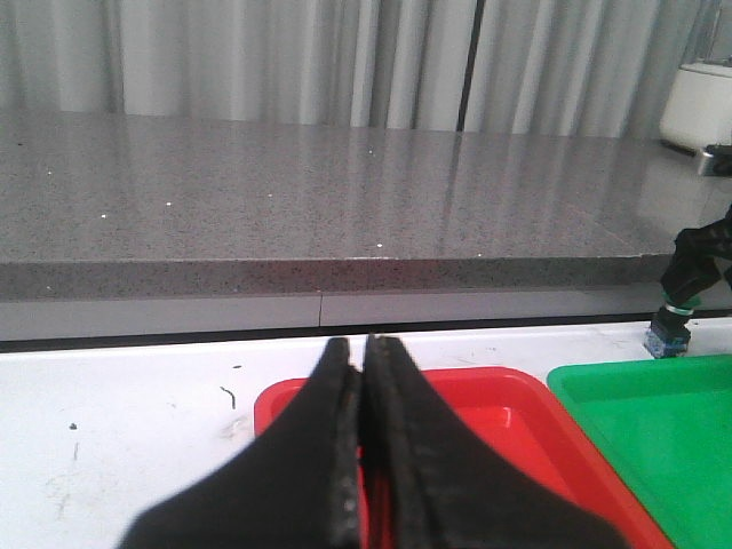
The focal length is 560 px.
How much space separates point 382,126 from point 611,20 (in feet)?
1.866

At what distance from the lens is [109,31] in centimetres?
107.0

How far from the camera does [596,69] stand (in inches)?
51.56

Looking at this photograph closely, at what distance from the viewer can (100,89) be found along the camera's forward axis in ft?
3.613

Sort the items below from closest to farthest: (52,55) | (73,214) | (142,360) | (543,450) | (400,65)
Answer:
(543,450), (142,360), (73,214), (52,55), (400,65)

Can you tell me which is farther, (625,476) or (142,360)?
(142,360)

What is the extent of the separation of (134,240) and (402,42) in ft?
2.605

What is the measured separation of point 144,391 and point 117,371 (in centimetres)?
4.5

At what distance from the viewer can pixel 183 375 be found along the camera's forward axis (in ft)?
1.767

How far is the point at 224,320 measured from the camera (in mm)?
595

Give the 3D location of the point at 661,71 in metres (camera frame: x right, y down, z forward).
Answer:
(0.698, -0.421, 1.340)

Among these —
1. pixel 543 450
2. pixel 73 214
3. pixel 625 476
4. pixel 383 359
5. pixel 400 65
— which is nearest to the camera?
pixel 383 359

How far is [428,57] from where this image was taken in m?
1.216

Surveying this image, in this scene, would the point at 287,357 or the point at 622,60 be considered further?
the point at 622,60

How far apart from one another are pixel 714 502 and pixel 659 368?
0.146 meters

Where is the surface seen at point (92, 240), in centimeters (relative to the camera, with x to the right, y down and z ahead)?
(-27.8, -0.8, 57.0)

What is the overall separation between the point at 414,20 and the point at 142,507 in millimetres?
1035

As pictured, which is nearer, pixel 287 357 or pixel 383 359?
pixel 383 359

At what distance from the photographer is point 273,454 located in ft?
0.244

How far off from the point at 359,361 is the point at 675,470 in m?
0.293

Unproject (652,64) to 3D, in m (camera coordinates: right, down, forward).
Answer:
(0.671, -0.434, 1.330)

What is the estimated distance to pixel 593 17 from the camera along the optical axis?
122.9cm

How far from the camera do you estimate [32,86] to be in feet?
3.497
